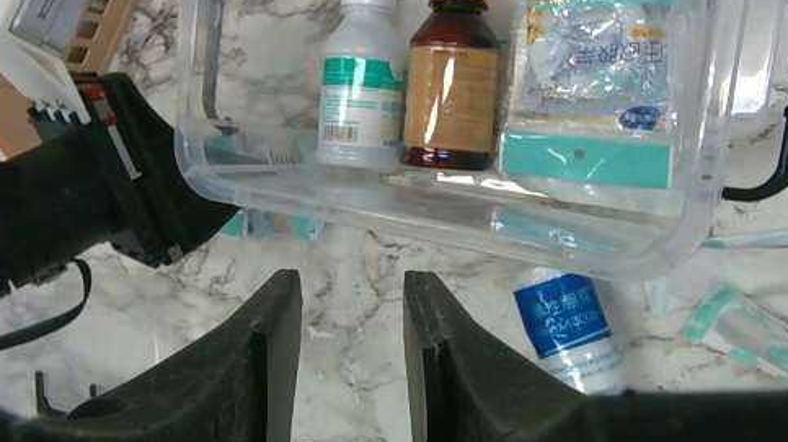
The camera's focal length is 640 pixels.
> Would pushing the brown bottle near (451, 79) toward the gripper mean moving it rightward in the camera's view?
No.
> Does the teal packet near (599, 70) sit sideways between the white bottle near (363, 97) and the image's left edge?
No.
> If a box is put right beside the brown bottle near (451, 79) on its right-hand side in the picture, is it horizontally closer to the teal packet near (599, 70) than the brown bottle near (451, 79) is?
Yes.
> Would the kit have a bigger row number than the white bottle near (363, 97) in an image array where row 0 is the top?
Yes.
